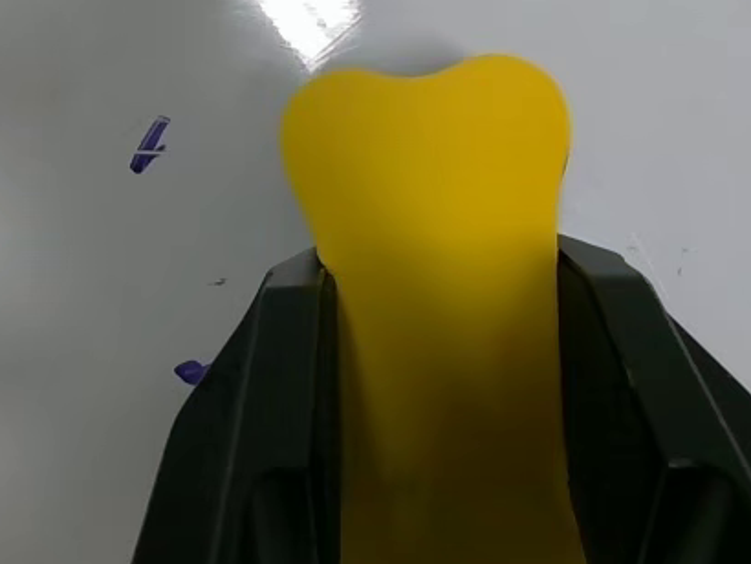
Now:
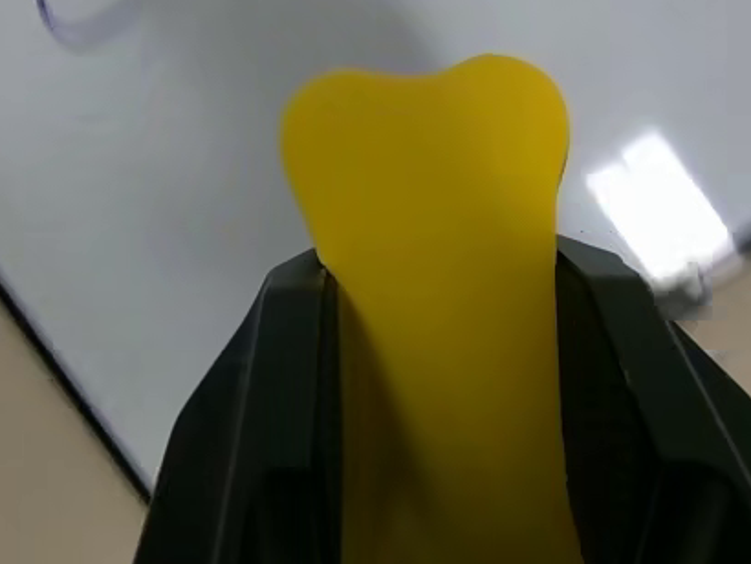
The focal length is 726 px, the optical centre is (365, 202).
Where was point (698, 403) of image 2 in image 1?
on the gripper
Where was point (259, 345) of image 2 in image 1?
on the gripper
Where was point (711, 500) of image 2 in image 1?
on the gripper
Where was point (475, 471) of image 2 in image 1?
moved
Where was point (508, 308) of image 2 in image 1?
moved
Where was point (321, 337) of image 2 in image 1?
on the gripper
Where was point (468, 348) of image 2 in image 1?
moved
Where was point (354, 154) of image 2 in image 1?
moved
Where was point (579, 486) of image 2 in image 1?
on the gripper
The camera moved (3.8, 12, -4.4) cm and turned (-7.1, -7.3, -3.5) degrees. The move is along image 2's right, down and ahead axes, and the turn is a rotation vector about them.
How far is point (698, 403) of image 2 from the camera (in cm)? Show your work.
In image 1: it moves with the camera, so can't triangulate
Depth ≈ 6.4 cm
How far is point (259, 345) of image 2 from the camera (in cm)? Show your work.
In image 1: it moves with the camera, so can't triangulate
Depth ≈ 7.0 cm
